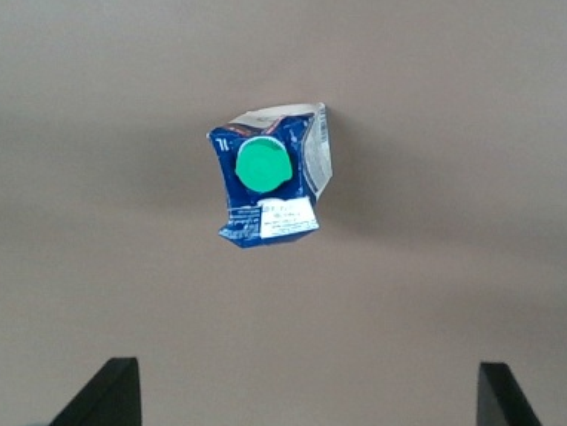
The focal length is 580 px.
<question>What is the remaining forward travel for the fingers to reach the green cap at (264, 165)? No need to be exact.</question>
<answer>I'd say 19cm.</answer>
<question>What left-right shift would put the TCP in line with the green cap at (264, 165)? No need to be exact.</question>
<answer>Probably 4cm to the left.</answer>
